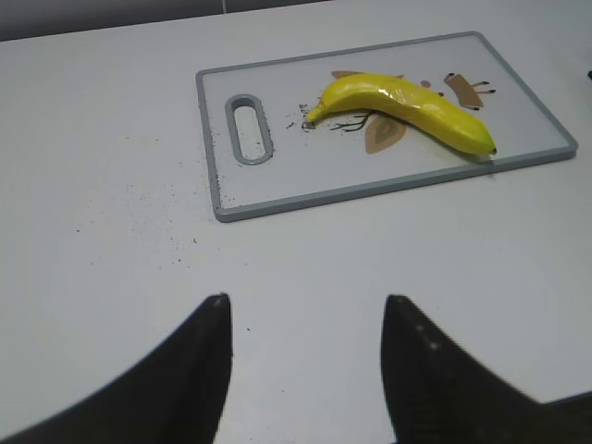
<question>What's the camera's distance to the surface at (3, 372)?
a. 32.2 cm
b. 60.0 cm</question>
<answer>a.</answer>
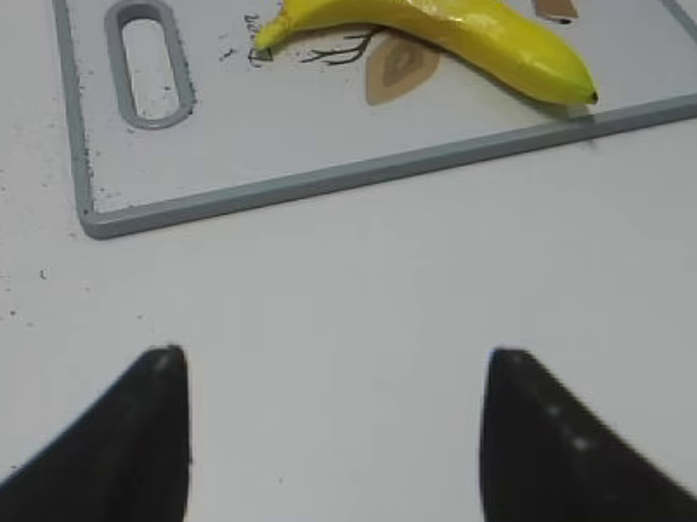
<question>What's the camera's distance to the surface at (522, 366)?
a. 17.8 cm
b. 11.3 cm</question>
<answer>b.</answer>
